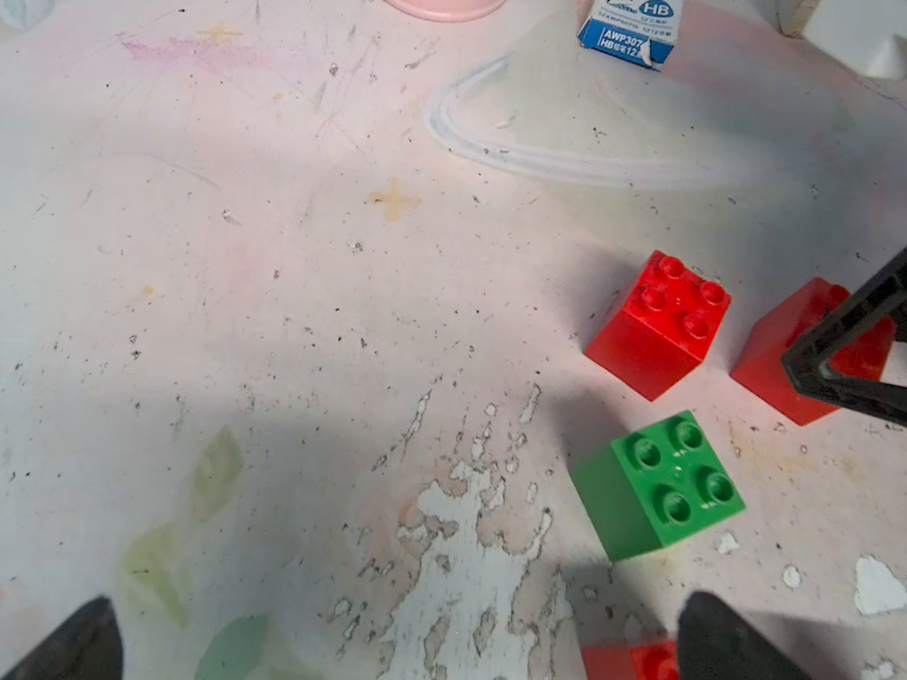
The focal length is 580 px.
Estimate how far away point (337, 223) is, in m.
0.27
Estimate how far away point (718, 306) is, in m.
0.21
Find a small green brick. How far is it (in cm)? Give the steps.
Position in the image: (656, 489)
Endpoints: (590, 518), (717, 458)
Apparent size = sqrt((717 - 590)**2 + (518 - 458)**2) = 140 px
Real size ~ 4.7 cm
Distance = focal length * real size / apparent size = 580 * 4.7 / 140 = 19.5 cm
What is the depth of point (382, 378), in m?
0.23
